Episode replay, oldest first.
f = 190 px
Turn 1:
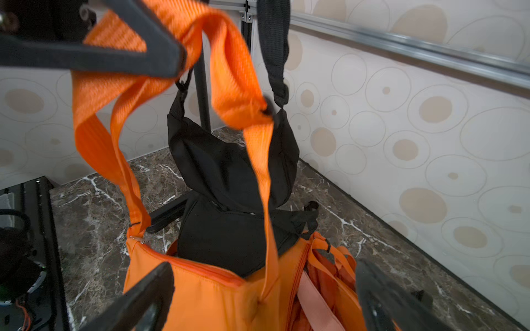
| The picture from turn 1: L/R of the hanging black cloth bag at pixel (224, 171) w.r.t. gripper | Left. |
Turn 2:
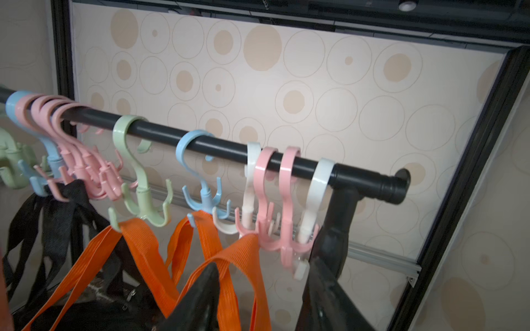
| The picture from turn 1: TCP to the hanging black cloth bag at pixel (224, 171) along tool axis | 242 millimeters. |
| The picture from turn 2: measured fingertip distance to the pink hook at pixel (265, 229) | 97 millimeters. |
